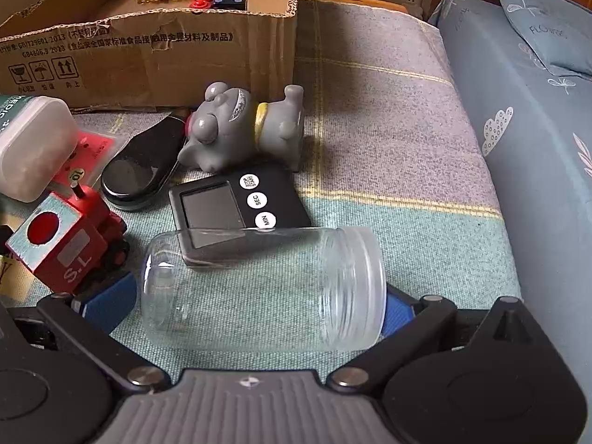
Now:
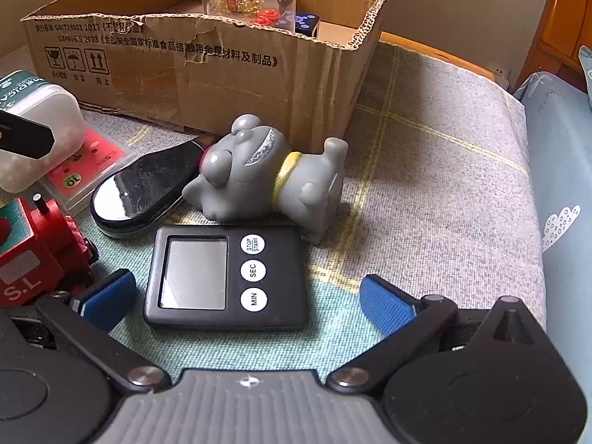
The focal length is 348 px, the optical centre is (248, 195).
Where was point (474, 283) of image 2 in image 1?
[427, 174]
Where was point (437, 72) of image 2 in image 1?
[354, 15]
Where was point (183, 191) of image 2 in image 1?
[178, 156]
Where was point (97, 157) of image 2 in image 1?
[92, 150]
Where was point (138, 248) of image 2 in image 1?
[155, 212]
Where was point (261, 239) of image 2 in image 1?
[255, 176]
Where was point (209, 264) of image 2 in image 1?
[221, 205]
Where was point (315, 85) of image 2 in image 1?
[266, 48]
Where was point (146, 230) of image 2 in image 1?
[157, 196]
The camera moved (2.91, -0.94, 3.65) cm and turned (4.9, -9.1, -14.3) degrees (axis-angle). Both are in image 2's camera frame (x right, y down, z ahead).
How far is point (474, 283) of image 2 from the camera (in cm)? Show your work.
In image 1: (427, 174)
Lens distortion: too large to triangulate
Estimated depth ≈ 15.2 cm
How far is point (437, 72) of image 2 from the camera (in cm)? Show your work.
In image 1: (354, 15)
Lens distortion: too large to triangulate
Estimated depth ≈ 31.2 cm
